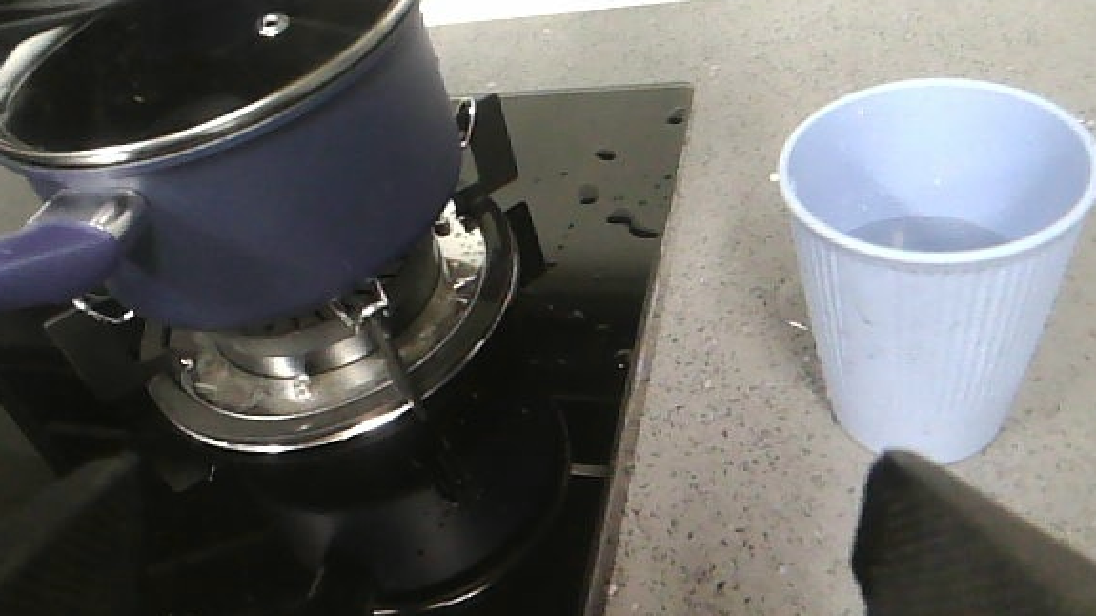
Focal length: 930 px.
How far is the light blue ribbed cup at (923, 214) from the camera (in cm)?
30.4
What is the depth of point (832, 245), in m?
0.256
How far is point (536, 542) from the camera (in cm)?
31.9
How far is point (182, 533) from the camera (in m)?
0.362
